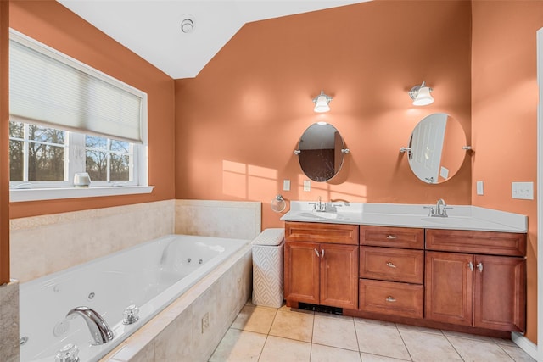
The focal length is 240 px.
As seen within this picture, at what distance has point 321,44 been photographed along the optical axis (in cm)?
249

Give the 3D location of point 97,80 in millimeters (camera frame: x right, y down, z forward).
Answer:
(-1490, -863, 2029)

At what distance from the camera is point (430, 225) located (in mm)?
1775

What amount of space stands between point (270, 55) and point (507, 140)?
88.6 inches

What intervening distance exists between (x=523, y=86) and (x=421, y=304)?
1.68 metres

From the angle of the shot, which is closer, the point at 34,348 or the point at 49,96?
the point at 34,348

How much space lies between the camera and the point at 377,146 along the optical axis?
2.37m

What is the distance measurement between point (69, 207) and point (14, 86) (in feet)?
2.75

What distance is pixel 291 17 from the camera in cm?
255

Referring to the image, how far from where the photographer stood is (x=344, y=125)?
8.06 ft

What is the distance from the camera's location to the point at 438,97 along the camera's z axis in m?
2.24

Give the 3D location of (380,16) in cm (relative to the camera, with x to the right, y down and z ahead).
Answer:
(108, -162, 234)

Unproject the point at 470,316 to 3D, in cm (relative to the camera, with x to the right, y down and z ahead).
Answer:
(140, 95, 167)

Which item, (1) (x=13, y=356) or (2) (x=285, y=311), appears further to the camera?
(2) (x=285, y=311)

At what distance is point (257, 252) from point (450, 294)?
1.50 meters

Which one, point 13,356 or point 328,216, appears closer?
point 13,356

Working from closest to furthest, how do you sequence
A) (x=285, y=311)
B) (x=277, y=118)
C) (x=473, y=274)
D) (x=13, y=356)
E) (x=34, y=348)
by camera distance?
(x=13, y=356) < (x=34, y=348) < (x=473, y=274) < (x=285, y=311) < (x=277, y=118)

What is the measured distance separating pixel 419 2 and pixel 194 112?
8.44ft

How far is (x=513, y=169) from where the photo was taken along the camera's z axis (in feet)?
5.53

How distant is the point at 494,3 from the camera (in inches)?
73.5

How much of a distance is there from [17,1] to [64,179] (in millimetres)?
1166

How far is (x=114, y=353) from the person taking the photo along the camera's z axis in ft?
3.13

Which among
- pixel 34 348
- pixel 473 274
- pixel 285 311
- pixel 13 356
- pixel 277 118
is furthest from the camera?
pixel 277 118
